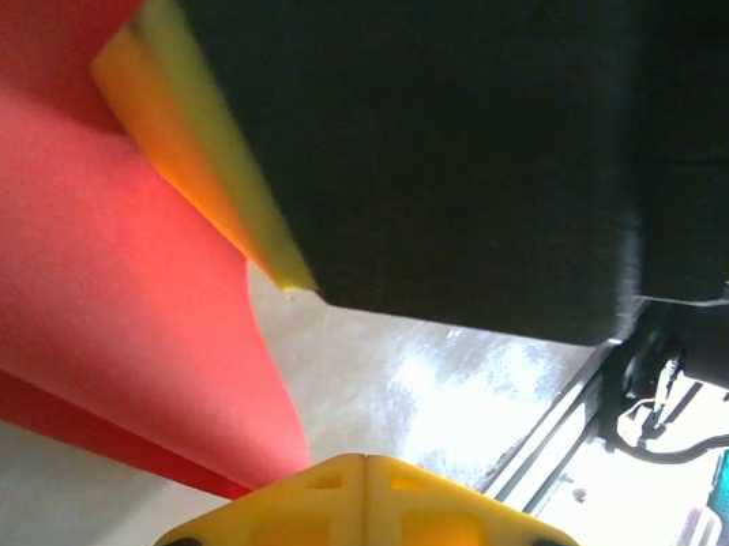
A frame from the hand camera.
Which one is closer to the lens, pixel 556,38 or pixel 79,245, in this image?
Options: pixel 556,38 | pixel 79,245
pixel 556,38
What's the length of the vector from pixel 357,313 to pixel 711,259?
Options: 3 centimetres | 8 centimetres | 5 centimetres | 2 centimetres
8 centimetres
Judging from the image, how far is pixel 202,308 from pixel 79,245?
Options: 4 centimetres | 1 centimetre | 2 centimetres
2 centimetres
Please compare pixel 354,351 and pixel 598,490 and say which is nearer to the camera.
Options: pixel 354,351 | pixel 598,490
pixel 354,351
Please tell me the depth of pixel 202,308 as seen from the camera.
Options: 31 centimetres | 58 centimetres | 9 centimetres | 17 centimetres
9 centimetres
